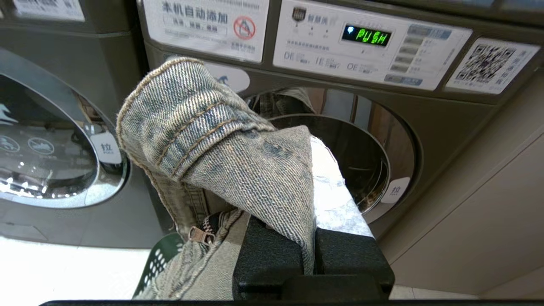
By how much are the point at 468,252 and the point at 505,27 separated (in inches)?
29.54

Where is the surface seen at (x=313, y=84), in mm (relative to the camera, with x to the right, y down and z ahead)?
(71, -119, 485)

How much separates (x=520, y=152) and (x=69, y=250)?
1.43 meters

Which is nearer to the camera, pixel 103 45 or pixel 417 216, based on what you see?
pixel 103 45

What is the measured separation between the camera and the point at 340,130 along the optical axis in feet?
1.90

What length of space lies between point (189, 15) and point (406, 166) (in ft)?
1.79

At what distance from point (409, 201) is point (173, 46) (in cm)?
68.6

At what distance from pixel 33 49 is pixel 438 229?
105.2cm

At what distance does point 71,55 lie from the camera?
0.50 meters

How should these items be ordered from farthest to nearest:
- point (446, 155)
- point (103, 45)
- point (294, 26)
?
point (446, 155) → point (103, 45) → point (294, 26)

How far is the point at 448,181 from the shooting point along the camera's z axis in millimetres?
727

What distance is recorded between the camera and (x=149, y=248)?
1.09 metres

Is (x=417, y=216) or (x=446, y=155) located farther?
(x=417, y=216)

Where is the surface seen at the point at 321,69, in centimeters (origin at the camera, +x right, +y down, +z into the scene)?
(8.2, -13.7, 45.9)

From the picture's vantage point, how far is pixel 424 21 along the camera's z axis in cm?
39.5

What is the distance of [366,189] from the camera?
0.73 metres

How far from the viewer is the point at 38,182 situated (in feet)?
2.57

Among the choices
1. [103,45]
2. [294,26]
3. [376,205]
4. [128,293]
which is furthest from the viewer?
[128,293]

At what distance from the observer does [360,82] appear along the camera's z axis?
0.47 metres

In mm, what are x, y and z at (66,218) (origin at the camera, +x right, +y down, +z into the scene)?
(-668, 213, 908)

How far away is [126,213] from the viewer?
89.7cm

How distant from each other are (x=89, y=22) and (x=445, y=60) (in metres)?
0.58

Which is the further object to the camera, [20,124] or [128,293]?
[128,293]
